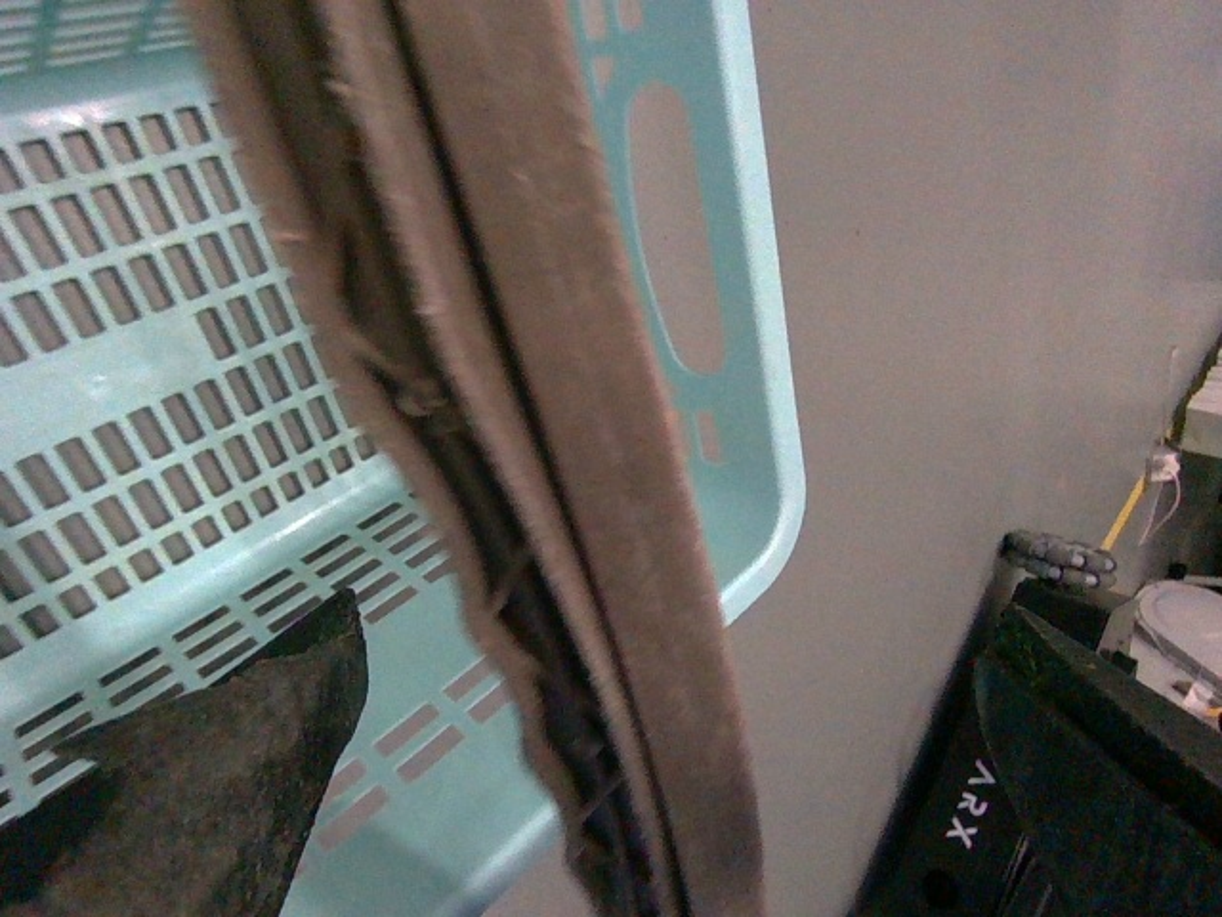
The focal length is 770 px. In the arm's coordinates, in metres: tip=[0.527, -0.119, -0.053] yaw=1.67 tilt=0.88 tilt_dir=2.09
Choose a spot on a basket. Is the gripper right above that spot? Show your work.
Basket: at (193, 491)
Spot straight below the gripper: (74, 414)
Offset right in the picture ≈ 0.038 m
Offset up in the picture ≈ -0.035 m
Picture right, in the arm's axes = (cos(yaw), sin(yaw)) = (cos(1.67), sin(1.67)) = (-0.099, 0.995)
Picture up, in the arm's axes = (-sin(yaw), cos(yaw)) = (-0.995, -0.099)
Move = offset right × picture right + offset up × picture up = 0.038 × (-0.099, 0.995) + (-0.035) × (-0.995, -0.099) = (0.031, 0.041) m
Goal = tip + move = (0.527, -0.119) + (0.031, 0.041) = (0.558, -0.078) m
Length of the move = √(0.031² + 0.041²) = 0.051 m
Lined up (within 0.02 m)? 0.051 ≥ 0.02, so no
